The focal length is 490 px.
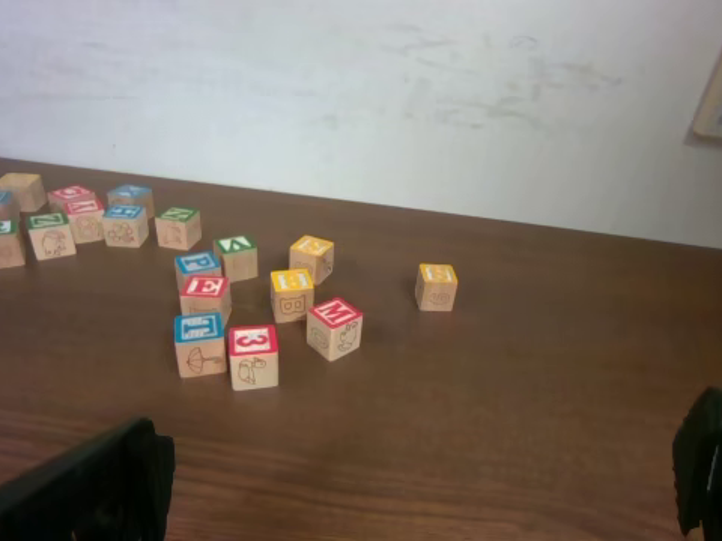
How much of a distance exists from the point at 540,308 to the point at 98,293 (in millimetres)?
386

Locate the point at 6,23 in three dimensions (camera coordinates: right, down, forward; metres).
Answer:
(-0.385, -0.270, 0.561)

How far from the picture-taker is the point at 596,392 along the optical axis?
0.354m

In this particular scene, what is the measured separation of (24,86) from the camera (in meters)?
0.595

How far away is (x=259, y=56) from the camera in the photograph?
549mm

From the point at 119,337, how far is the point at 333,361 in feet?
0.515

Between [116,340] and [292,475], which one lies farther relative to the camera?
[116,340]

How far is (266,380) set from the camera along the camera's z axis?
335mm

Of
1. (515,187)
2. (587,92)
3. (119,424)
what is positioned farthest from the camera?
(515,187)

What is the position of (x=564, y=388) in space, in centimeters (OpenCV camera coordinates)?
(15.4, 8.9, 35.7)

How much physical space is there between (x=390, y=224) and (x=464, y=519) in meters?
0.367

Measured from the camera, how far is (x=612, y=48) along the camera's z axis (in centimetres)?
50.2

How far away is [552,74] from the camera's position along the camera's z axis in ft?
1.713

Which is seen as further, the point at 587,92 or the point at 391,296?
the point at 587,92

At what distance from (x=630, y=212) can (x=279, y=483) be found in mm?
539

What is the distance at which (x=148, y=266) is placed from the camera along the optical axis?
0.456 m

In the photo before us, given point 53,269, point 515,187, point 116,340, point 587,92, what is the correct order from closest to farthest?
point 116,340, point 53,269, point 587,92, point 515,187

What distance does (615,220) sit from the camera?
0.602 metres

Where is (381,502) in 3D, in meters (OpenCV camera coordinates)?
(0.012, 0.128, 0.269)

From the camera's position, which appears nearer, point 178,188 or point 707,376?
point 707,376

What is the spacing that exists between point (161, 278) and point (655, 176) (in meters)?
0.562

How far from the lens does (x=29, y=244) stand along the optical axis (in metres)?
0.471

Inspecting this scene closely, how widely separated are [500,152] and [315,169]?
226 millimetres
